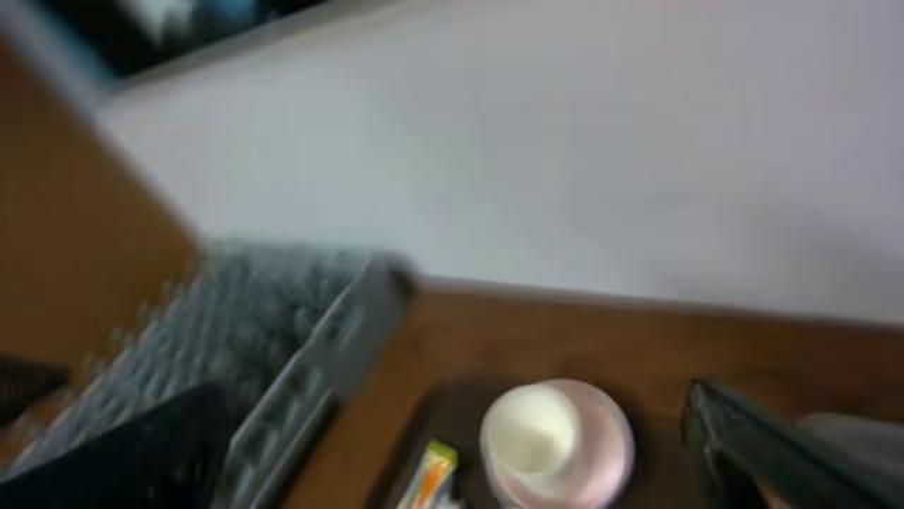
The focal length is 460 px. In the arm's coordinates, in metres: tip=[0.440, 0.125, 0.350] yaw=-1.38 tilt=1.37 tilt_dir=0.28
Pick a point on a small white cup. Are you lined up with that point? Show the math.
Small white cup: at (531, 423)
Where the gripper would land, going straight down: below the picture
Error right in the picture ≈ -0.038 m
Error up in the picture ≈ 0.164 m
Picture right, in the arm's axes = (cos(yaw), sin(yaw)) = (cos(-1.38), sin(-1.38)) = (0.190, -0.982)
Picture up, in the arm's axes = (-sin(yaw), cos(yaw)) = (0.982, 0.190)
Move = error right * picture right + error up * picture up = -0.038 * (0.190, -0.982) + 0.164 * (0.982, 0.190) = (0.154, 0.068) m
Target = tip + move = (0.440, 0.125) + (0.154, 0.068) = (0.594, 0.193) m
Distance to move = sqrt(0.154^2 + 0.068^2) = 0.168 m
Lined up (within 0.02 m)? 0.168 >= 0.02, so no
